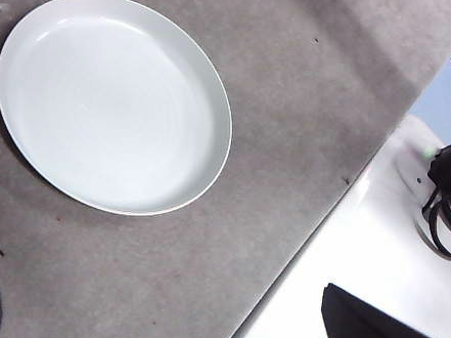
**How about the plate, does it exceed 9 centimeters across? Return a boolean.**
True

